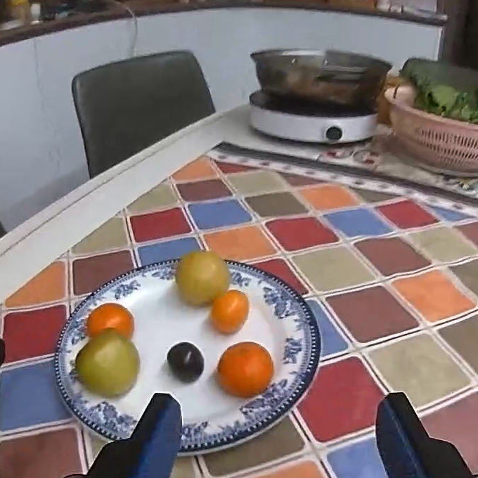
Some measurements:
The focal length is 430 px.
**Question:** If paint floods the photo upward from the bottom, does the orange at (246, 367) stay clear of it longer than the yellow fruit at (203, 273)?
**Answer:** no

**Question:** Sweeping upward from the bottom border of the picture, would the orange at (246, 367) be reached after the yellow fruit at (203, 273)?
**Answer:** no

